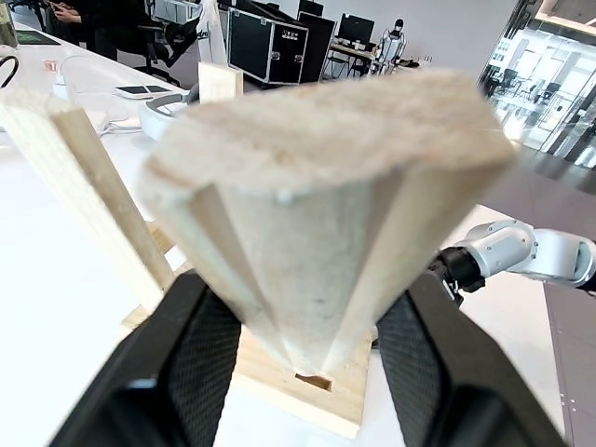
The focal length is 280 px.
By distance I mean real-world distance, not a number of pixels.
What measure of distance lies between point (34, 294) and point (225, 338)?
34.4 centimetres

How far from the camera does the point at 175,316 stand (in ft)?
0.20

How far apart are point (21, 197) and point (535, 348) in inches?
29.68

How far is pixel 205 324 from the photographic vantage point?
0.212ft

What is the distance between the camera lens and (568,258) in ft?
1.03

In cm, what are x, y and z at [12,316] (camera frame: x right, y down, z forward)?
(-28.6, 7.1, 27.3)

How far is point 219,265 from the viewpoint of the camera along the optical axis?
5.7cm

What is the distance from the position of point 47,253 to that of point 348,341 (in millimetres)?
409

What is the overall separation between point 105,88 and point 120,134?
0.33 meters

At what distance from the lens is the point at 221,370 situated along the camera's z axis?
73mm

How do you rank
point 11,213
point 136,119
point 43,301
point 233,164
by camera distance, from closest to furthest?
point 233,164 < point 43,301 < point 11,213 < point 136,119

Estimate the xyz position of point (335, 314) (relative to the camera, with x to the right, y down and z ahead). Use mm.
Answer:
(8, 17, 68)

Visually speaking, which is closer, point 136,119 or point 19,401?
point 19,401

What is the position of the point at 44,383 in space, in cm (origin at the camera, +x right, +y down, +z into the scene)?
(-22.0, 11.8, 23.6)

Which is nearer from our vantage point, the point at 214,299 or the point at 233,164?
the point at 233,164

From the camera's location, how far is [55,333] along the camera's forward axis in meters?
0.27

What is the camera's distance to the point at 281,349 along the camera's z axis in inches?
3.74

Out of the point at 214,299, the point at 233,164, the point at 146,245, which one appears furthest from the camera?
the point at 146,245

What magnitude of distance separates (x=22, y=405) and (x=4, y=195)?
0.34 metres

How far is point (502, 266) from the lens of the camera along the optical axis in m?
0.31

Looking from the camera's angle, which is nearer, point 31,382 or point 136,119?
point 31,382

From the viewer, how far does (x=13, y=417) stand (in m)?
0.21

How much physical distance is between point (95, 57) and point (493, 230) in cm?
141.6
